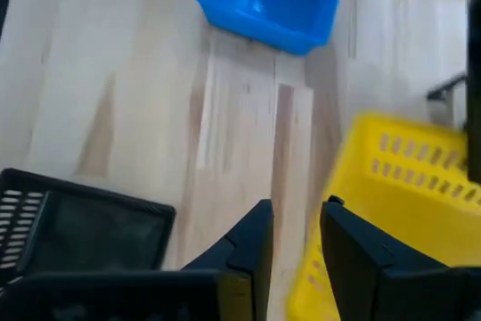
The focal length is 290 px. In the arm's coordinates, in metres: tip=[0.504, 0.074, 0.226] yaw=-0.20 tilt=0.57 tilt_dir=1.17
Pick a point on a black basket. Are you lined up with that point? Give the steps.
Black basket: at (35, 234)
Going straight down, the gripper lands at: (254, 216)
Error right in the picture ≈ -0.225 m
Error up in the picture ≈ -0.020 m
Picture right, in the arm's axes = (cos(yaw), sin(yaw)) = (cos(-0.20), sin(-0.20)) = (0.980, -0.199)
Picture up, in the arm's axes = (-sin(yaw), cos(yaw)) = (0.199, 0.980)
Move = error right × picture right + error up × picture up = -0.225 × (0.980, -0.199) + (-0.020) × (0.199, 0.980) = (-0.224, 0.025) m
Goal = tip + move = (0.504, 0.074) + (-0.224, 0.025) = (0.280, 0.099) m
Length of the move = √((-0.224)² + 0.025²) = 0.225 m
Lined up (within 0.02 m)? 0.225 ≥ 0.02, so no
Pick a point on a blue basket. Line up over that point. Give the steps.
Blue basket: at (294, 36)
Going straight down, the gripper lands at: (254, 216)
Error right in the picture ≈ 0.038 m
Error up in the picture ≈ 0.200 m
Picture right, in the arm's axes = (cos(yaw), sin(yaw)) = (cos(-0.20), sin(-0.20)) = (0.980, -0.199)
Picture up, in the arm's axes = (-sin(yaw), cos(yaw)) = (0.199, 0.980)
Move = error right × picture right + error up × picture up = 0.038 × (0.980, -0.199) + 0.200 × (0.199, 0.980) = (0.077, 0.188) m
Goal = tip + move = (0.504, 0.074) + (0.077, 0.188) = (0.581, 0.262) m
Length of the move = √(0.077² + 0.188²) = 0.203 m
Lined up before moving (within 0.02 m)? 0.203 ≥ 0.02, so no
